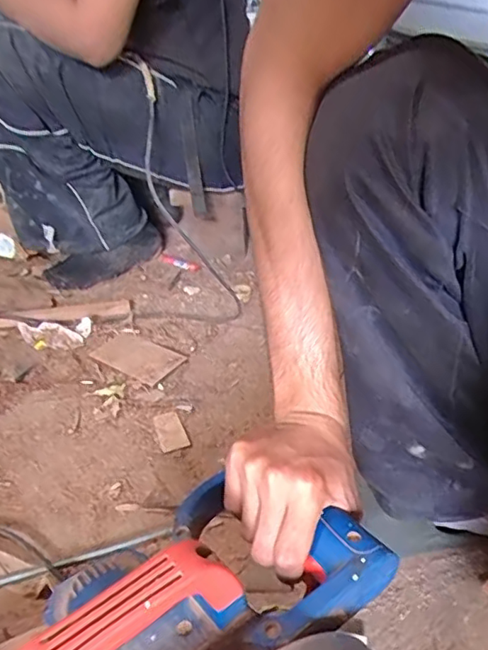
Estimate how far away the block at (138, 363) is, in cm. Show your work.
Endpoints: (89, 355), (187, 359)
Physical size ≈ 16.2 cm
Apparent size = √((187 - 89)² + (359 - 355)²) = 98 px
Focal length ≈ 560 px
Distance = focal length × physical size / apparent size = 560 × 16.2 / 98 = 92.6 cm
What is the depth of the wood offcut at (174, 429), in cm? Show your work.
Endpoints: (163, 412), (177, 451)
Physical size ≈ 5.7 cm
Apparent size = √((177 - 163)² + (451 - 412)²) = 41 px
Distance = focal length × physical size / apparent size = 560 × 5.7 / 41 = 77.9 cm
